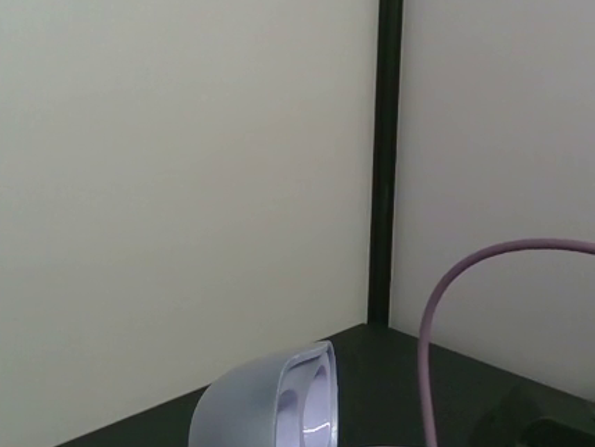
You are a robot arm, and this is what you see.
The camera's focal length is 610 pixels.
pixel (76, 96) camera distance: 27.2 inches
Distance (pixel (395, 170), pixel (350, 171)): 3.6 inches
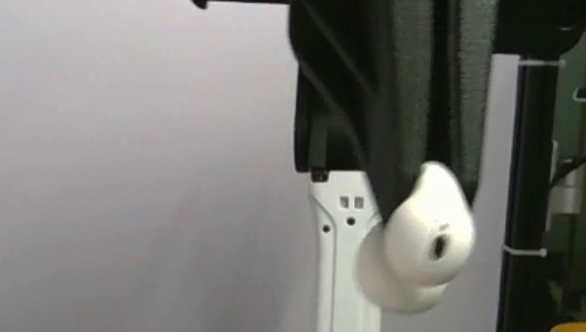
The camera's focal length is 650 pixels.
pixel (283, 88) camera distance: 29.4 inches
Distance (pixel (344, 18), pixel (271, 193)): 24.4 inches
